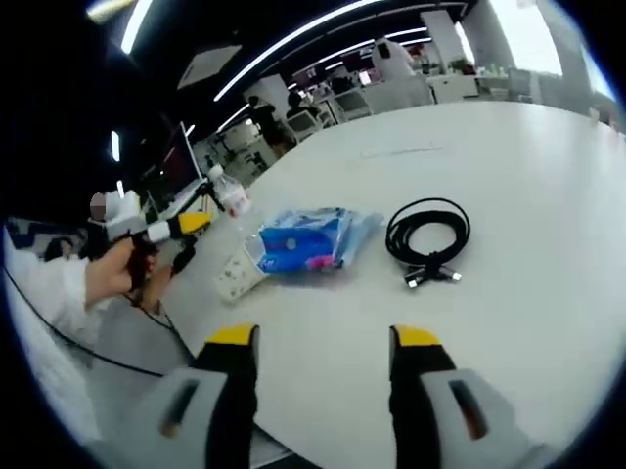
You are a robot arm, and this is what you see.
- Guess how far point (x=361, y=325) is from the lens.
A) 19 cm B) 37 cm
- A) 19 cm
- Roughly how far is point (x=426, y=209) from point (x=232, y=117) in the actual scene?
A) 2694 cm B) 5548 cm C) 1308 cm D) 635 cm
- D) 635 cm
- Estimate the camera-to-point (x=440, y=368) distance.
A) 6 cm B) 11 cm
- A) 6 cm
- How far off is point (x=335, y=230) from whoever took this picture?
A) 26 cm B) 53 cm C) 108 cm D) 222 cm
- A) 26 cm
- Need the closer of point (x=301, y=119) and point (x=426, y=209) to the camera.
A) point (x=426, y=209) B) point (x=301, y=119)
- A) point (x=426, y=209)
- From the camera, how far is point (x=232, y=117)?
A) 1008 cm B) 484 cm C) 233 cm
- B) 484 cm
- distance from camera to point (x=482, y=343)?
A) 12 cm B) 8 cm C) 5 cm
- A) 12 cm
